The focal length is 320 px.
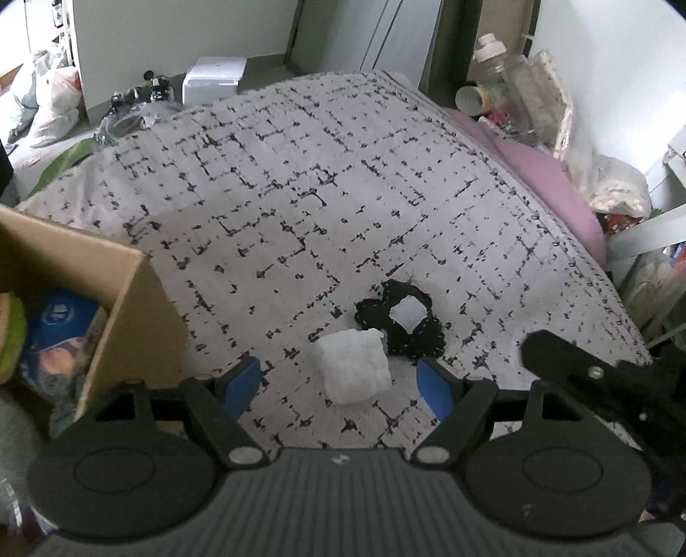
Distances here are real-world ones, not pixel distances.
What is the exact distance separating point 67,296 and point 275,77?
1325 mm

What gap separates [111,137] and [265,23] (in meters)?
0.778

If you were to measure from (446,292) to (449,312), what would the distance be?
1.6 centimetres

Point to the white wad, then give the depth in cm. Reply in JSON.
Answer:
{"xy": [354, 364], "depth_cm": 17.5}

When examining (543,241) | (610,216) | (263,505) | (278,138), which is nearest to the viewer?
(263,505)

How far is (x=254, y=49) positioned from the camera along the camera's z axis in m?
1.026

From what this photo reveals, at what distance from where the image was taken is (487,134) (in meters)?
0.431

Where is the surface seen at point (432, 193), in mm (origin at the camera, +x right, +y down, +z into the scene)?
(89, -88, 288)

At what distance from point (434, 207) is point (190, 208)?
20.9 cm

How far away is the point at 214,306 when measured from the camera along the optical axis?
19.6 cm

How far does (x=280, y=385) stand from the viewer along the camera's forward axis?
0.600 ft

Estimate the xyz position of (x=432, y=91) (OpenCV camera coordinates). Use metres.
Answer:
(0.162, -0.337, 0.464)

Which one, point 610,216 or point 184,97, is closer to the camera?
point 610,216

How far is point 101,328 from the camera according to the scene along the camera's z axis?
0.512 feet

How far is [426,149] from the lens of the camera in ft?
1.040

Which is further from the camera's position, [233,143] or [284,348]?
[233,143]

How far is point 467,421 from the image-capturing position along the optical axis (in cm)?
7.1

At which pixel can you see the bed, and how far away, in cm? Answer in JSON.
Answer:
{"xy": [300, 193], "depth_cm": 25.4}

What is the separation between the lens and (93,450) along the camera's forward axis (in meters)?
0.049
